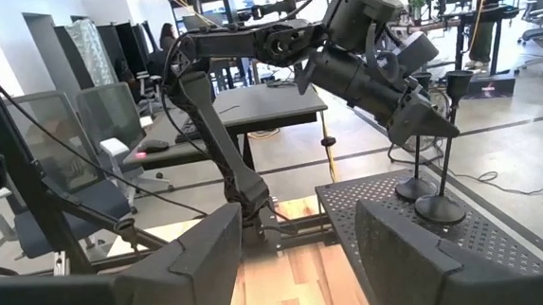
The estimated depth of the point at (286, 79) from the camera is 157.3 cm.
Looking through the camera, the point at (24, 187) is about 53.3 cm away.
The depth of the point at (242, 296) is 55.9 cm.
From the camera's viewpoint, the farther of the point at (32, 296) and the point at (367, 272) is the point at (367, 272).
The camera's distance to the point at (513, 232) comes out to 170.1 cm.
